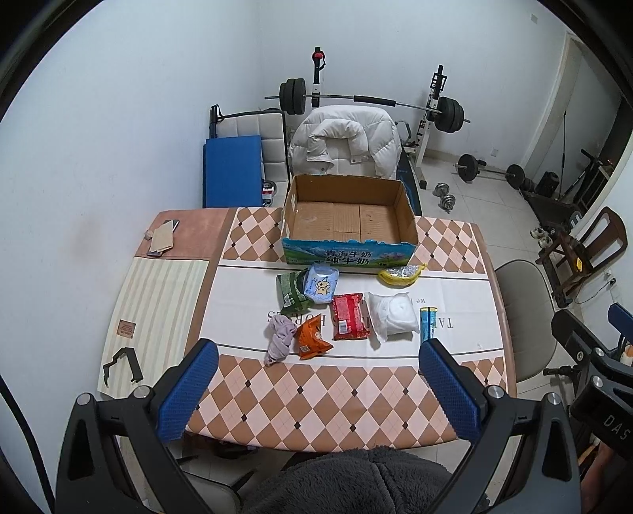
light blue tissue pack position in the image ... <323, 284>
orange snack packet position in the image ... <313, 337>
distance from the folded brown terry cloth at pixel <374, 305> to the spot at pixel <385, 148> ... Not in this picture.
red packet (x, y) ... <350, 322>
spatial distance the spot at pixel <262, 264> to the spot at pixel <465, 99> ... 233 centimeters.
